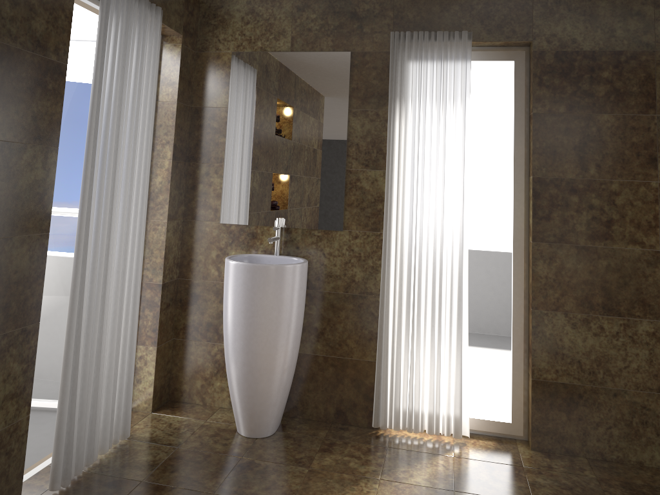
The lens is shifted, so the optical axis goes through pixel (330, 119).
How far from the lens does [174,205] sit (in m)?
3.36

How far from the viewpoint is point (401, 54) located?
3295 mm

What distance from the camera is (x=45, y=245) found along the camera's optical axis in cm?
229

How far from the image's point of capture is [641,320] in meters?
2.89

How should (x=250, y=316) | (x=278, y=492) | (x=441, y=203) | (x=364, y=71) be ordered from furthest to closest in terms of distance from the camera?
(x=364, y=71) > (x=441, y=203) > (x=250, y=316) > (x=278, y=492)

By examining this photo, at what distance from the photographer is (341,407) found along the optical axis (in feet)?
10.3

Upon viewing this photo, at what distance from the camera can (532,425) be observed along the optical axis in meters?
2.93

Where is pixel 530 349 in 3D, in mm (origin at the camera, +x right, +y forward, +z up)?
(1087, 3024, -1247)

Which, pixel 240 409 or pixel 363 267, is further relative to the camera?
pixel 363 267

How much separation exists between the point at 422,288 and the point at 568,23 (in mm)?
1709

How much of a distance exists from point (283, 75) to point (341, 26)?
0.47 m

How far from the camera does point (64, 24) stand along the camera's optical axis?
7.79 ft

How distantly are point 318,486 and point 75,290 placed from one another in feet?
4.51

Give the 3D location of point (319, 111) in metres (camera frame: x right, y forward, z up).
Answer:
(-0.06, 3.38, 0.05)

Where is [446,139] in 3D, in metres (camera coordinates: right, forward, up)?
(0.67, 3.20, -0.12)

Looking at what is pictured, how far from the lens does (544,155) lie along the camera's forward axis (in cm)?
309

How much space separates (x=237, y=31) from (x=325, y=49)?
1.96ft

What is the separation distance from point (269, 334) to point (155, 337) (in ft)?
2.57

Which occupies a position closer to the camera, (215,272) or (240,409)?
(240,409)

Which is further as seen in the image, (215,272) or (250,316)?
(215,272)

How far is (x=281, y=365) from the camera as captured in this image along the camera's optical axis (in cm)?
290

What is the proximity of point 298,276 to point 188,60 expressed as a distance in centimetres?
151

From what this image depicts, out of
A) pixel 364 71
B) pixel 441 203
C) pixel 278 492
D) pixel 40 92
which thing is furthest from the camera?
pixel 364 71
